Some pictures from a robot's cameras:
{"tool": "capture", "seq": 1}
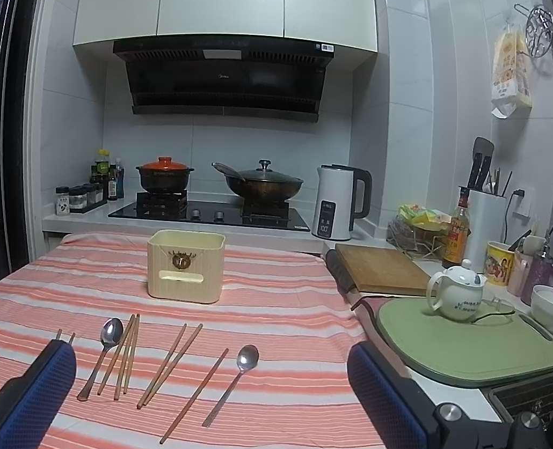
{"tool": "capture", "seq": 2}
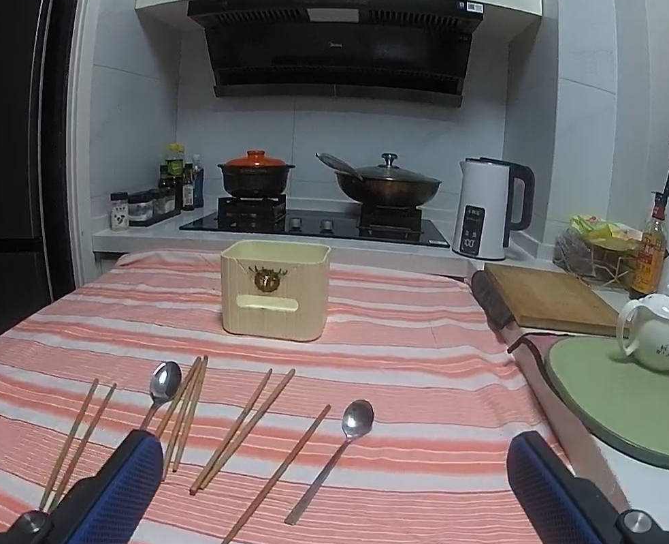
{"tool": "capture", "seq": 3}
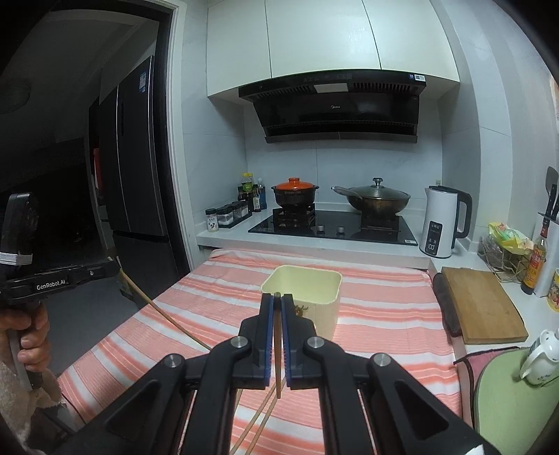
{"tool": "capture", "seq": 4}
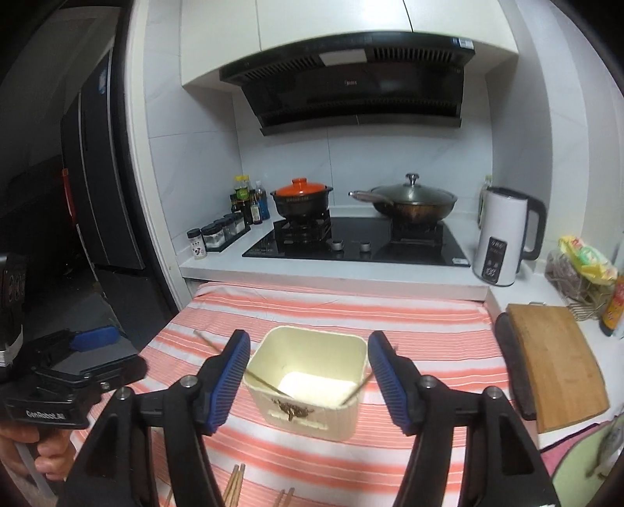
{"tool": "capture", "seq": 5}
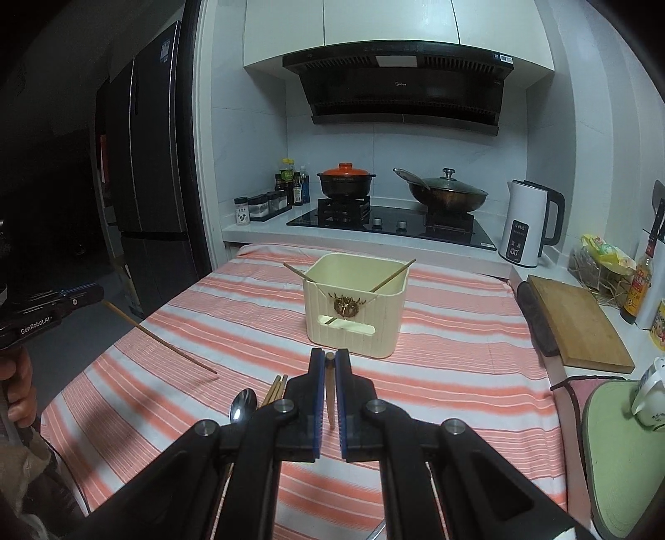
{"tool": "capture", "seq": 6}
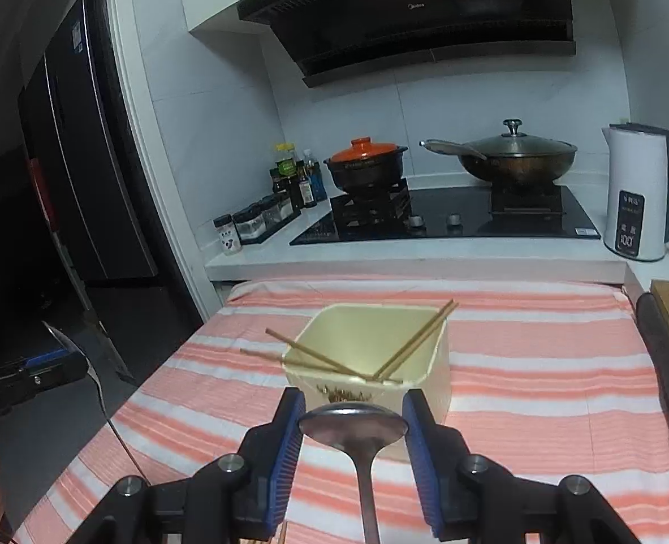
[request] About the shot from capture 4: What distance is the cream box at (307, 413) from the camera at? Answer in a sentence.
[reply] I'd say 27.2 centimeters.
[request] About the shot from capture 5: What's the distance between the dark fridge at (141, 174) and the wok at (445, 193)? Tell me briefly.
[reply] roughly 135.0 centimeters
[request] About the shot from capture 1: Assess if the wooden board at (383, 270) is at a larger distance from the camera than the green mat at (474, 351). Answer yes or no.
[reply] Yes.
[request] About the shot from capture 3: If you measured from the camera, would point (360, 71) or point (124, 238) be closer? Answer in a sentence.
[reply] Point (360, 71) is closer.
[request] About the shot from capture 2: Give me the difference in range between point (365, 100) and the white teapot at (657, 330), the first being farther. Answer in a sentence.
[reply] The gap is 105.3 centimeters.
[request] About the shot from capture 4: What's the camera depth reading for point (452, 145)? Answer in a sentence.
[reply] The camera is 81.8 centimeters from point (452, 145).
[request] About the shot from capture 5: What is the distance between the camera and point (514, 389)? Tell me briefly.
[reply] 30.7 centimeters.
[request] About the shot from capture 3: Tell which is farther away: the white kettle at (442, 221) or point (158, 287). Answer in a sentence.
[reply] Point (158, 287), it's more distant.
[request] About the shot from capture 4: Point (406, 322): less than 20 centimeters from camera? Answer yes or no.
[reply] No.
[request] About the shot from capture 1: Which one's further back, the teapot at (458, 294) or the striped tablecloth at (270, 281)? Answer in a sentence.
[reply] The striped tablecloth is farther.
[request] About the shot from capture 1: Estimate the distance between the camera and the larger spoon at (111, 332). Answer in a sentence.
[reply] The larger spoon at (111, 332) sits about 49.2 centimeters away.
